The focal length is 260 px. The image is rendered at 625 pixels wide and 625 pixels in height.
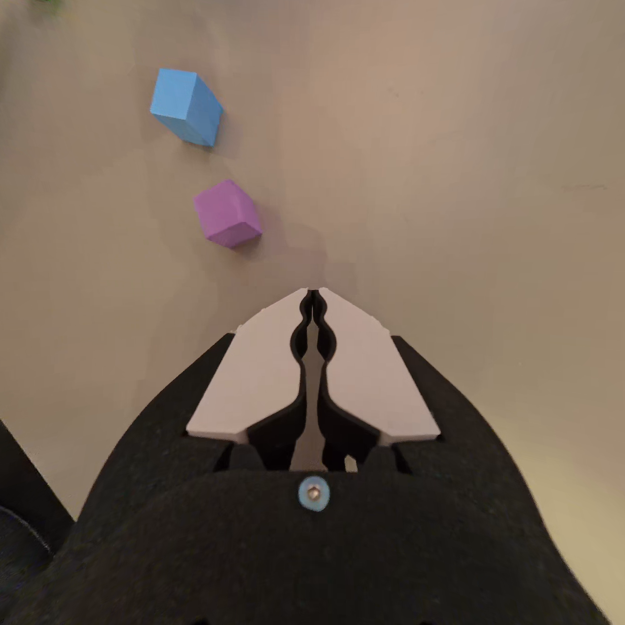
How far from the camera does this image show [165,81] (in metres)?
0.15

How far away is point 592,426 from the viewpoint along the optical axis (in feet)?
0.42

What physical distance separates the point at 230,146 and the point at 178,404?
16.3 centimetres

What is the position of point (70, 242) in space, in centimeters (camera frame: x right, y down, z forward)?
(-18.4, -5.3, 19.9)

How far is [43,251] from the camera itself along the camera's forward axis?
0.20 metres

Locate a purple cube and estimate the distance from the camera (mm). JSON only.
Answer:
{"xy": [228, 214], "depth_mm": 140}

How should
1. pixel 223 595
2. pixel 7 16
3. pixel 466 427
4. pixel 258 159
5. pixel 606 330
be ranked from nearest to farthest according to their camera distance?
pixel 223 595 → pixel 466 427 → pixel 606 330 → pixel 258 159 → pixel 7 16

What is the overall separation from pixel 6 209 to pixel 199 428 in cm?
28.8

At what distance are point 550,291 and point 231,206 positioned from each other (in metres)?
0.17

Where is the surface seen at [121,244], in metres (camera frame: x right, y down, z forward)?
(-0.137, -0.049, 0.188)

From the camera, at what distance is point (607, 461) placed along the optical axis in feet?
0.42

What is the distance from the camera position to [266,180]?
162 millimetres

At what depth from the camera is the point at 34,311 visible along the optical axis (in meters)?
0.21

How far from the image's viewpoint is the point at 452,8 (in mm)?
134

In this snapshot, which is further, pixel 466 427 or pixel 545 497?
pixel 545 497

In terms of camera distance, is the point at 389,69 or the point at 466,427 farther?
the point at 389,69

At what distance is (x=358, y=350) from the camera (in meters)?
0.09

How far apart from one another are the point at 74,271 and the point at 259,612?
249 mm
